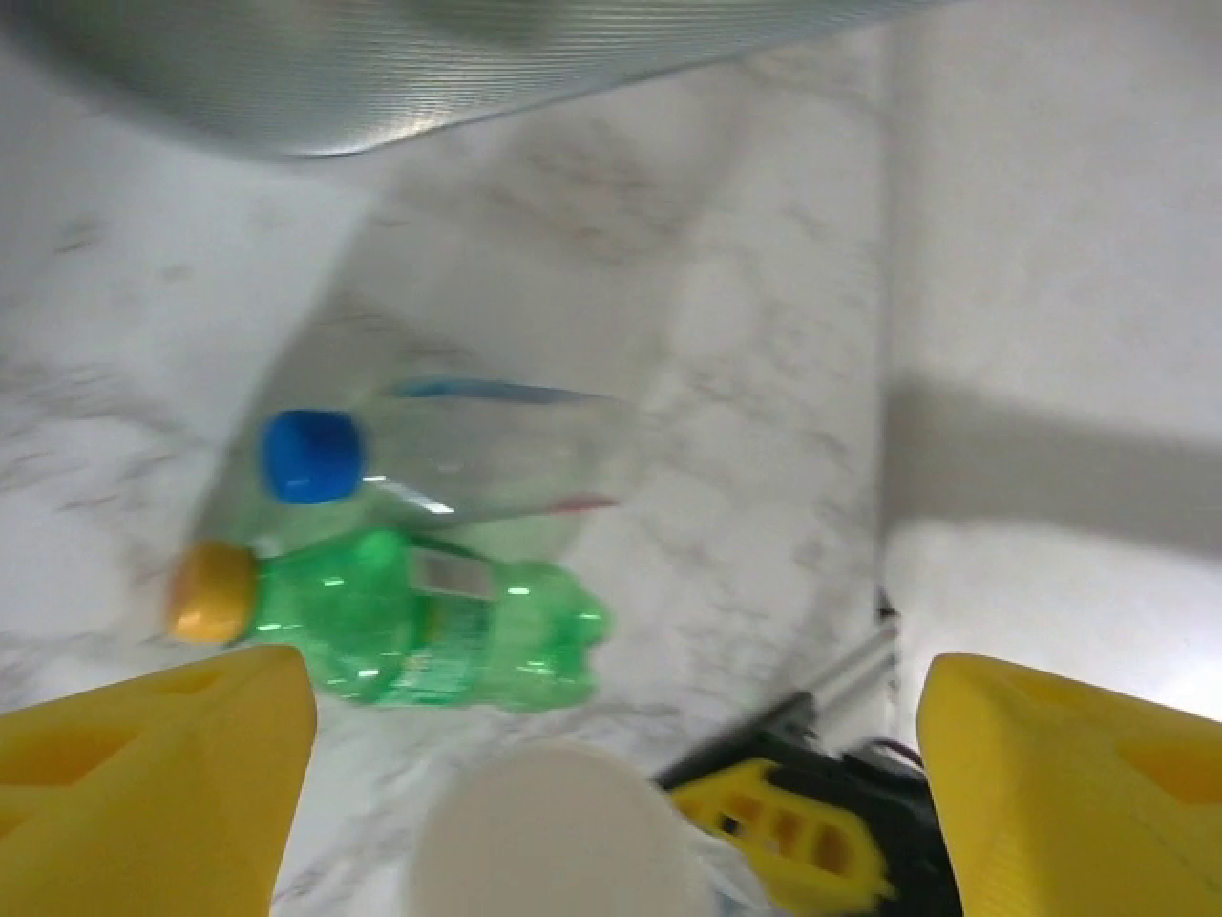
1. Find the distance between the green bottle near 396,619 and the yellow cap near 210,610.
around 5.5 cm
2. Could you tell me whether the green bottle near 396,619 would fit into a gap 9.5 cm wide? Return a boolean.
true
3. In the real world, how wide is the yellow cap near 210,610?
around 2.5 cm
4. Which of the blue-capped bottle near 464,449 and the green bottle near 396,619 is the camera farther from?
the blue-capped bottle
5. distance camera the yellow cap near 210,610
around 21.6 cm
